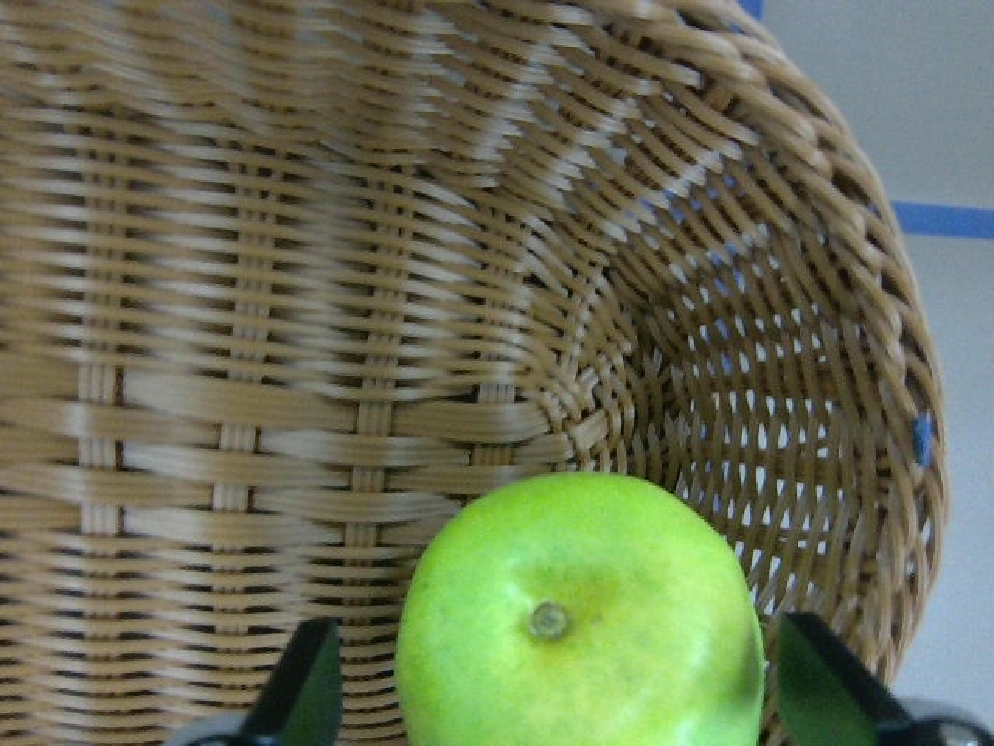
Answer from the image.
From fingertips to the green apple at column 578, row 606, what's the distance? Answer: 0.014 m
